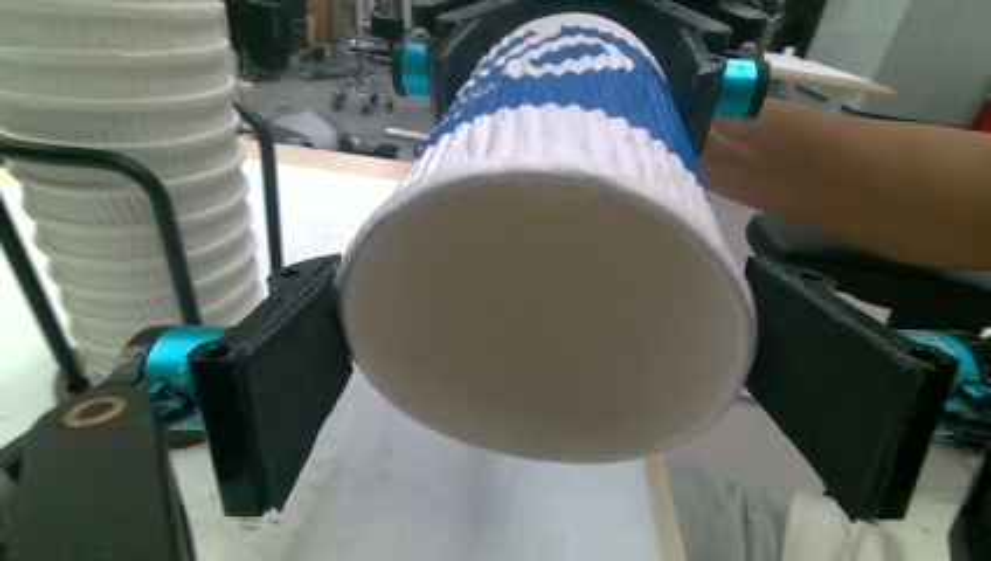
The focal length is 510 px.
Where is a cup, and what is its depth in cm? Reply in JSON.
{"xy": [550, 316], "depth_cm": 8.2}
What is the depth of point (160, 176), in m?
0.180
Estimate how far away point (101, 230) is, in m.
0.181
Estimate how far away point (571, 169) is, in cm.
6.7
